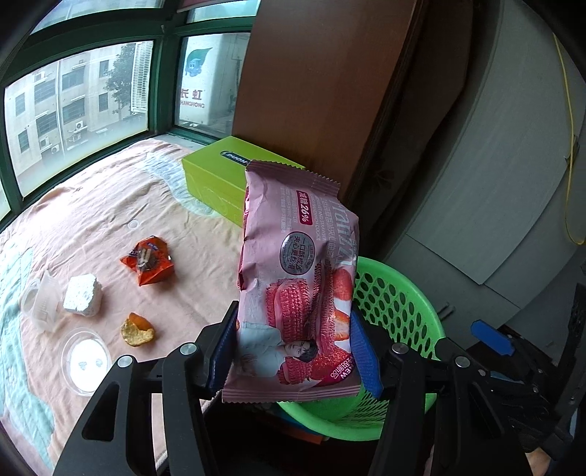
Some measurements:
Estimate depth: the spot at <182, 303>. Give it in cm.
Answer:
27.6 cm.
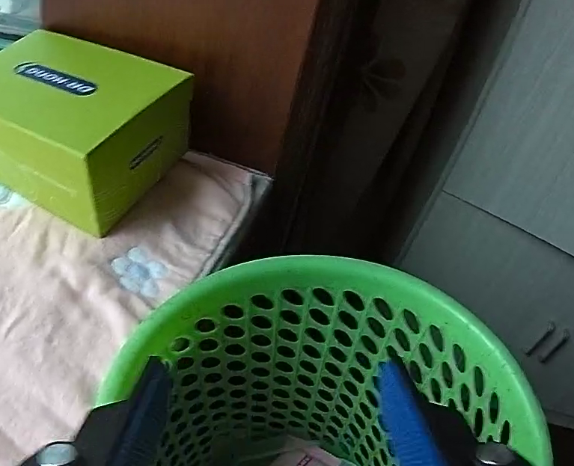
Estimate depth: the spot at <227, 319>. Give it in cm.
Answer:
32.1 cm.
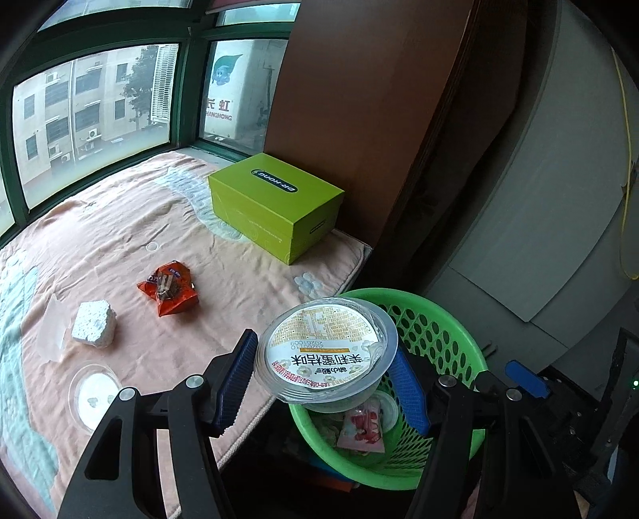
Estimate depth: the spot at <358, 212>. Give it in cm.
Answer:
45.5 cm.
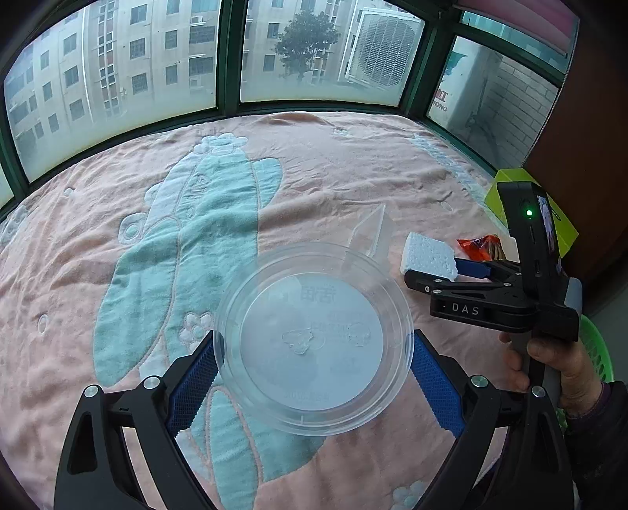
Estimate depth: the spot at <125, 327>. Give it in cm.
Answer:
17.0 cm.
